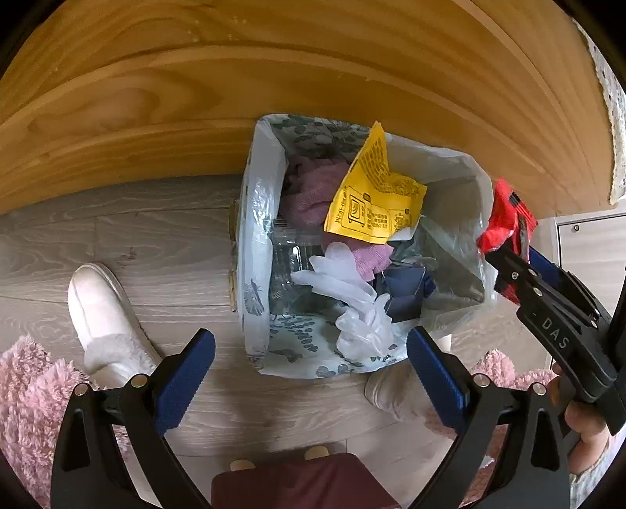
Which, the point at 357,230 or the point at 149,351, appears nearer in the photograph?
the point at 357,230

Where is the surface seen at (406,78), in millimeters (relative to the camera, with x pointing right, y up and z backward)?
(62, 118, -111)

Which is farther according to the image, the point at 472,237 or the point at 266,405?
the point at 266,405

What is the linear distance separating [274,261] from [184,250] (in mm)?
176

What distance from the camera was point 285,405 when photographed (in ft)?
1.133

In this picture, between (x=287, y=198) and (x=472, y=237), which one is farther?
(x=472, y=237)

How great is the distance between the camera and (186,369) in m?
0.080

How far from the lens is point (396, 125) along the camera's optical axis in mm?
170

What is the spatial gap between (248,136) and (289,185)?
59 mm

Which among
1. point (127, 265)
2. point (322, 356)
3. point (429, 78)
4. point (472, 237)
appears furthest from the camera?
point (127, 265)

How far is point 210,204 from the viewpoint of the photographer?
32.5 centimetres

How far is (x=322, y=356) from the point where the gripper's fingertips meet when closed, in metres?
0.073

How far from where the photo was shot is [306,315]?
27.6 centimetres

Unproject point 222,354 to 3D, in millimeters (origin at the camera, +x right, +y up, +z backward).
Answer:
(-129, -134, -323)

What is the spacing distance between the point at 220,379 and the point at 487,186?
44.7cm

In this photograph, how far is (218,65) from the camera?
0.096 meters

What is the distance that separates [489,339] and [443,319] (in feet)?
1.580

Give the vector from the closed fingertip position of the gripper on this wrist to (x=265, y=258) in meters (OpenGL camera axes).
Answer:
(-0.030, 0.038, -0.030)

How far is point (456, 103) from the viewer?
0.126 m

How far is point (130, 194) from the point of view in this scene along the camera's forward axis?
288mm

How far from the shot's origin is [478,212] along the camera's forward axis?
0.230 metres

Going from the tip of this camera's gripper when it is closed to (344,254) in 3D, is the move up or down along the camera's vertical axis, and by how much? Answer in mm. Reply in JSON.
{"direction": "up", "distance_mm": 42}

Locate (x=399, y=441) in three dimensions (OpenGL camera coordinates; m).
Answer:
(0.203, -0.403, -0.409)

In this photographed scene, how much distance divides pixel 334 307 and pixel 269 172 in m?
0.176

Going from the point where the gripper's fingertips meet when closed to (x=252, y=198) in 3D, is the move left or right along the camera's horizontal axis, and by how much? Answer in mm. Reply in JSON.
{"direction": "left", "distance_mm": 39}

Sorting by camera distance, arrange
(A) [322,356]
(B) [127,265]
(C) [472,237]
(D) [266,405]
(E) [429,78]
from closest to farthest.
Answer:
(E) [429,78] < (A) [322,356] < (C) [472,237] < (B) [127,265] < (D) [266,405]

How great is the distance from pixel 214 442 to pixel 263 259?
0.369 meters
